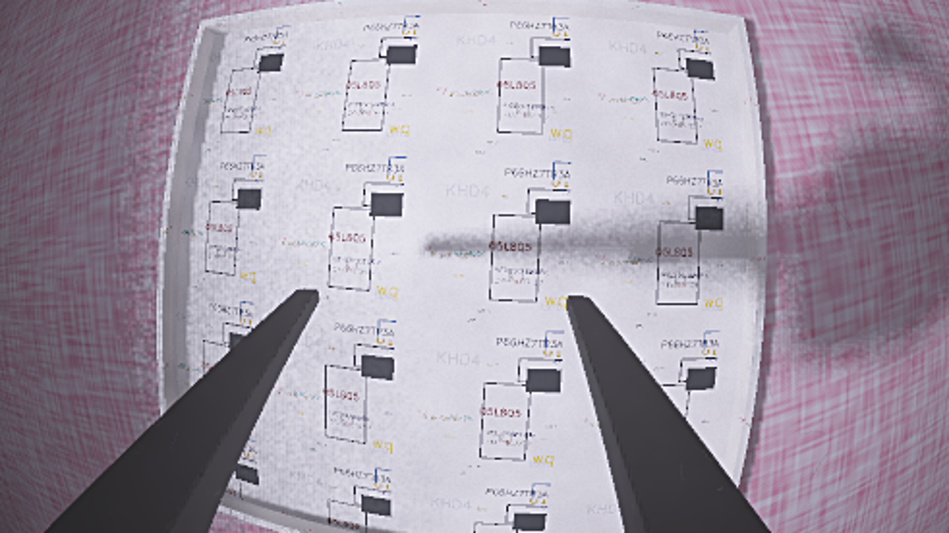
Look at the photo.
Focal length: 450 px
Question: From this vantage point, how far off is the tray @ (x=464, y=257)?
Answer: about 159mm

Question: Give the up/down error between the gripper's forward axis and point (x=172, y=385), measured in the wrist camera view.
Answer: 61mm down

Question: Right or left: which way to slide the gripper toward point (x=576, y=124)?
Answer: right

